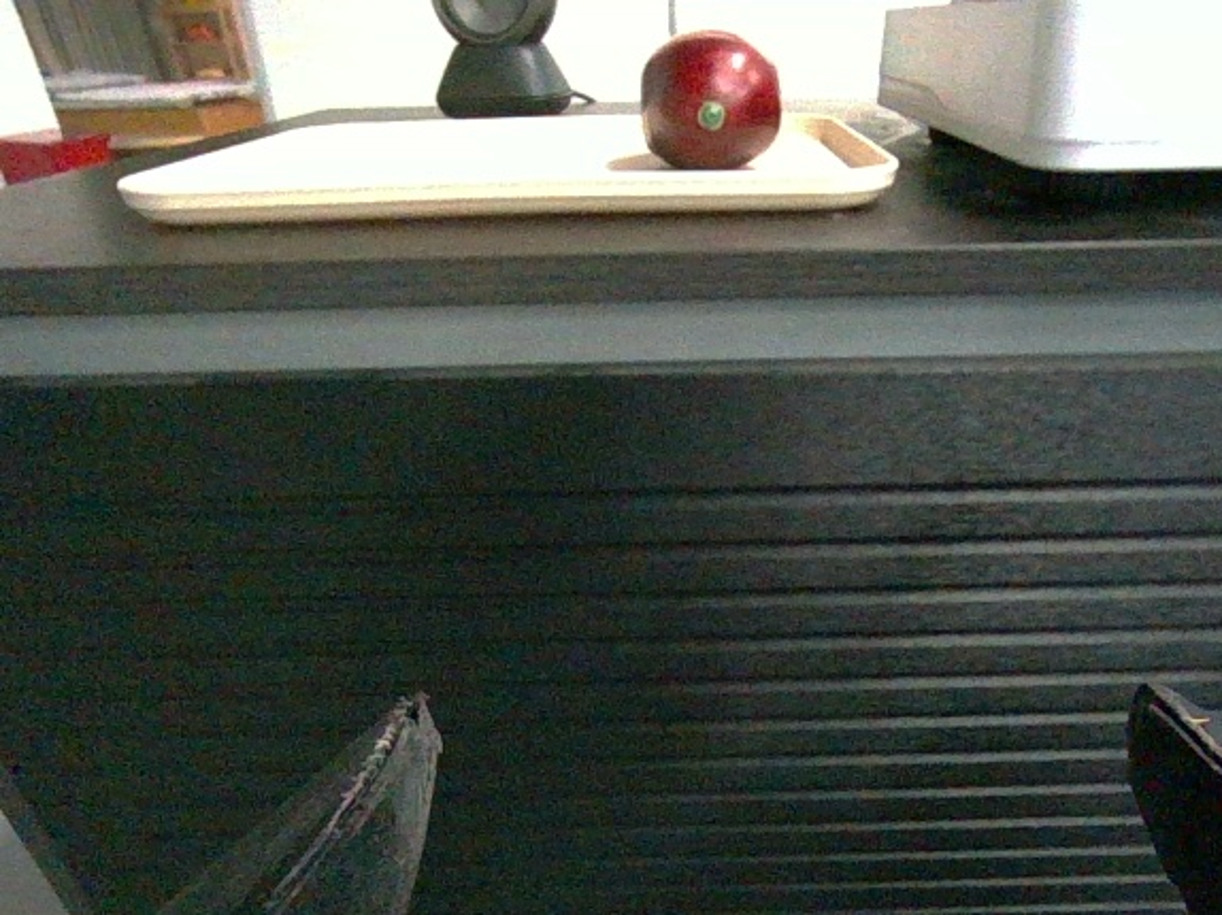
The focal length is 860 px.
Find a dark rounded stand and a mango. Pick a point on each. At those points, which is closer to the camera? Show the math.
Dark rounded stand: at (499, 62), depth ≈ 58.4 cm
Mango: at (712, 96), depth ≈ 33.9 cm
Compare the depths: 33.9 < 58.4
Answer: mango
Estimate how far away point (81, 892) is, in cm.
40.2
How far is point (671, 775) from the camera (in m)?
0.374
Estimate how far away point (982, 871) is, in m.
0.404
